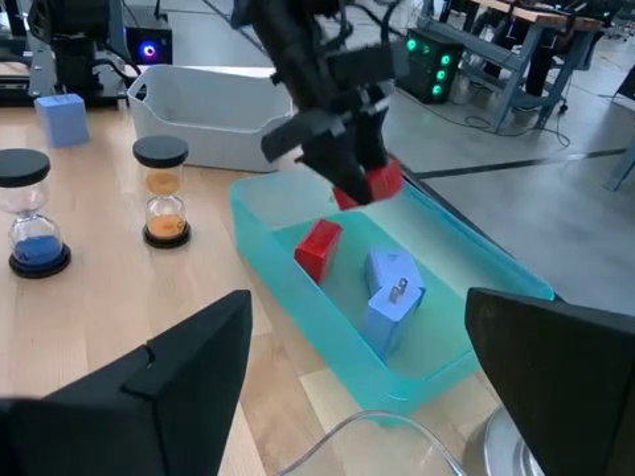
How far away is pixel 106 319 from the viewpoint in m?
0.345

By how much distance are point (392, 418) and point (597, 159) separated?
349.6 cm

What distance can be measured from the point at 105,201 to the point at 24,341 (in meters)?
0.188

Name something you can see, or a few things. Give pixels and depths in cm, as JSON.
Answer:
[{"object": "pale blue plug", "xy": [392, 298], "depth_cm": 33.2}, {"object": "block", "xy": [388, 181], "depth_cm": 40.9}]

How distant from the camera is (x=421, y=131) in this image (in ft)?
9.853

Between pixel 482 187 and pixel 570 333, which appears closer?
pixel 570 333

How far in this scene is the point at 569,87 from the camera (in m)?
4.481

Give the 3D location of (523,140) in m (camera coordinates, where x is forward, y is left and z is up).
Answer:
(3.164, -1.534, 0.725)

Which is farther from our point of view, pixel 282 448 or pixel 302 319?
pixel 302 319

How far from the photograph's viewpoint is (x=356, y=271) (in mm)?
436

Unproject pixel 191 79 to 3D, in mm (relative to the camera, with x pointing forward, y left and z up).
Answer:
(607, 178, 223)

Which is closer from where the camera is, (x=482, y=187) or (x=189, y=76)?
(x=189, y=76)

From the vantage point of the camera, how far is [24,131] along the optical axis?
552 mm

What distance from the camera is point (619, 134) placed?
3629 millimetres

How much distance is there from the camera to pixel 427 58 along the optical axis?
132.11 inches

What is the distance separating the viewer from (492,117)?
345.9 cm

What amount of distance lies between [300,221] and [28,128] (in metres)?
0.385

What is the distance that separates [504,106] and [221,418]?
347.4 centimetres
